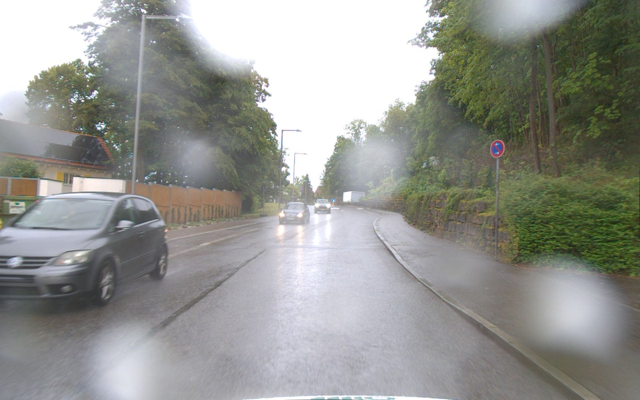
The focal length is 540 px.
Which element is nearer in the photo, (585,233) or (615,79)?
(585,233)

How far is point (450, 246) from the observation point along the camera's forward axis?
1714 cm

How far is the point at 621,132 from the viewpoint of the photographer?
18.8 metres

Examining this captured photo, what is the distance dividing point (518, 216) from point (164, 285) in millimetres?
8081

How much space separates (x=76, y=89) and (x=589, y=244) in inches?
2316

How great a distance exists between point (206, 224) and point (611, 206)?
21999 millimetres

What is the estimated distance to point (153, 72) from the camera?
31796 mm

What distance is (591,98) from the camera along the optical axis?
19027 mm

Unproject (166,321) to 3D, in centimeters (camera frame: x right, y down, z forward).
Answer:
(-198, 148, 670)

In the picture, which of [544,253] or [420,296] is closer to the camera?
[420,296]

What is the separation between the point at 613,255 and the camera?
36.6 feet

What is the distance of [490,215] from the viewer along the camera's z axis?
15576mm

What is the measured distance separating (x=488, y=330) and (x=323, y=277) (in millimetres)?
4760

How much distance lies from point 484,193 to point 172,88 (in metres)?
23.3

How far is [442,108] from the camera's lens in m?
54.1

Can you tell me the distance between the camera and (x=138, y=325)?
21.2ft

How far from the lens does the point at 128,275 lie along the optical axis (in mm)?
8368

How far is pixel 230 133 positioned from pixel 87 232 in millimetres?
30541

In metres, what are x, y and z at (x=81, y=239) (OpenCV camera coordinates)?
(-3.48, 0.58, 7.70)

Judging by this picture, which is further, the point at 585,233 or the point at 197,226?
the point at 197,226

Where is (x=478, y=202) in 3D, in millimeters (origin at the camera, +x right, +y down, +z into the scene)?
(4982, 179, 17490)

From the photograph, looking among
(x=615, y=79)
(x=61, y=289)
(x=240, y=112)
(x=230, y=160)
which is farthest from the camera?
(x=240, y=112)

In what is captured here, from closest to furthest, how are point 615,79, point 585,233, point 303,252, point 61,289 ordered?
1. point 61,289
2. point 585,233
3. point 303,252
4. point 615,79
